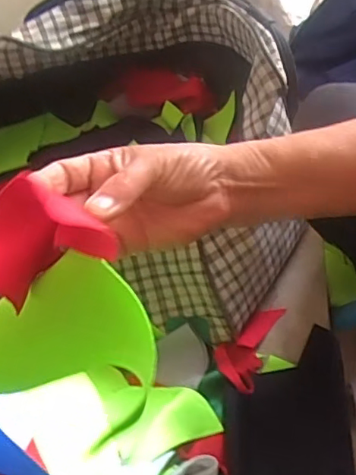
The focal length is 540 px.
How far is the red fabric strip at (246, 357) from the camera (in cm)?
64.2
